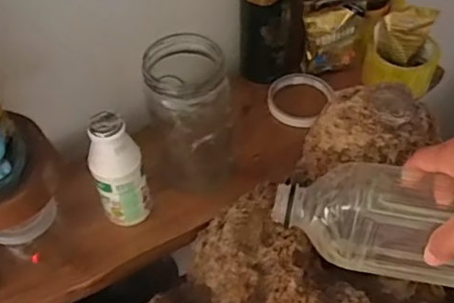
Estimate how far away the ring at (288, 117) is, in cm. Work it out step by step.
Edge pixels: (267, 93), (333, 93)
True size ≈ 8.6 cm
Apparent size = 333 - 267 = 66 px
Focal length ≈ 550 px
Depth = focal length · true size / apparent size = 550 · 8.6 / 66 = 71.7 cm
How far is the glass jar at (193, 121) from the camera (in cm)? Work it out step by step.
Edge pixels: (176, 32), (208, 190)
True size ≈ 17.3 cm
Apparent size = √((208 - 176)² + (190 - 32)²) = 161 px
Depth = focal length · true size / apparent size = 550 · 17.3 / 161 = 59.1 cm
